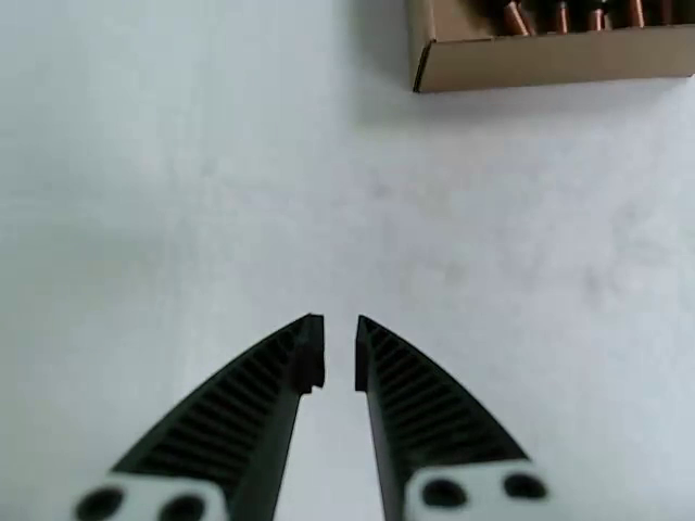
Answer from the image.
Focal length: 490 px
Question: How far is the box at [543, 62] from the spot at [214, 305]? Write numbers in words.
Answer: twenty centimetres

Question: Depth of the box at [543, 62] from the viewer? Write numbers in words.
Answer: twenty-four centimetres

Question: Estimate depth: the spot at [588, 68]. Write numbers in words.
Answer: twenty-five centimetres

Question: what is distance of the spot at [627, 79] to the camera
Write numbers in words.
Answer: twenty-seven centimetres

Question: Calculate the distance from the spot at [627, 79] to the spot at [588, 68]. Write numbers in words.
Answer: three centimetres

